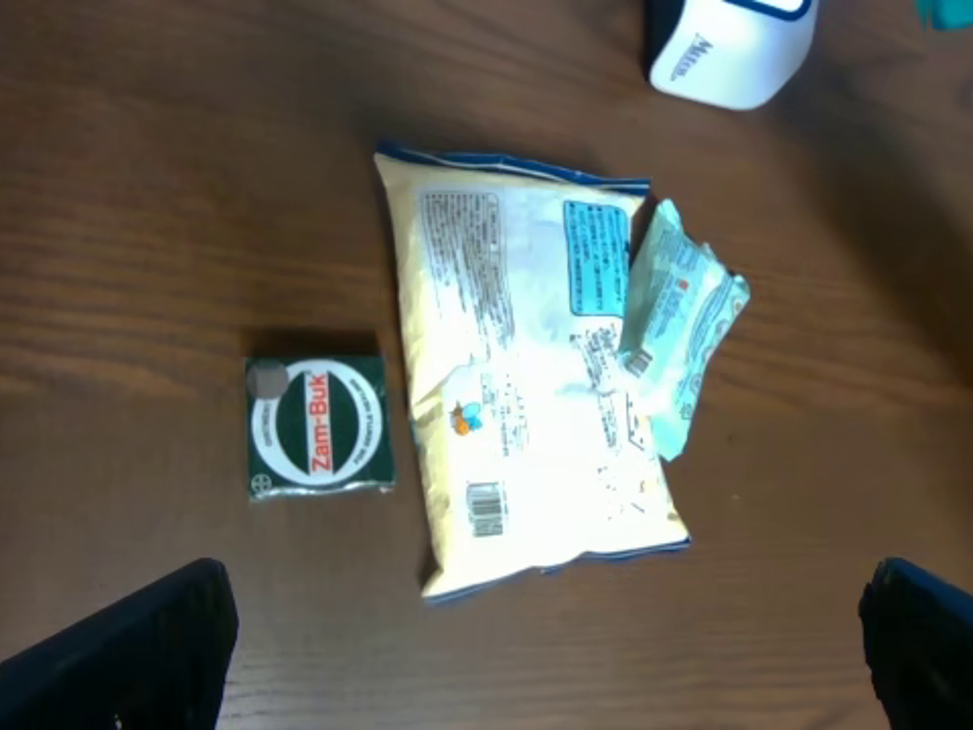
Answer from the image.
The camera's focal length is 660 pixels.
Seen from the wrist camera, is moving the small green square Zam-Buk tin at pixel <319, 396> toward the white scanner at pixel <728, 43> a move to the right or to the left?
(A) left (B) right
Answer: (B) right
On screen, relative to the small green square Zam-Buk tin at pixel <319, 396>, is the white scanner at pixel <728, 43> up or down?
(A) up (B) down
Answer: (A) up
